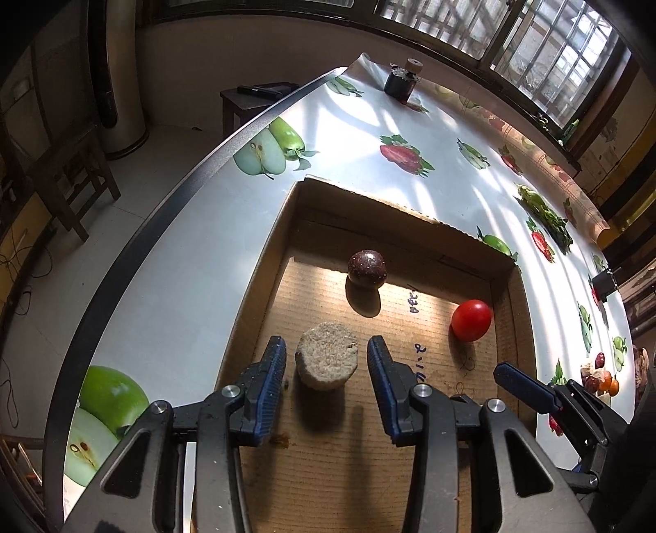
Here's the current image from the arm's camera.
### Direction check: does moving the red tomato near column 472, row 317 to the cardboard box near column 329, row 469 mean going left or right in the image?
Left.

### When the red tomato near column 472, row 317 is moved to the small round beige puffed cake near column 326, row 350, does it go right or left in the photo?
Left.

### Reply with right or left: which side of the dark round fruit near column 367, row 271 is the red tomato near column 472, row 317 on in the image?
Right.

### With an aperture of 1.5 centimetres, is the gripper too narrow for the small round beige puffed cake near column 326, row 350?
Yes.

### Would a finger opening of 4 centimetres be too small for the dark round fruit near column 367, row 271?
No.

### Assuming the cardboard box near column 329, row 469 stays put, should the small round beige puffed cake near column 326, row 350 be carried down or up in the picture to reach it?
Down.

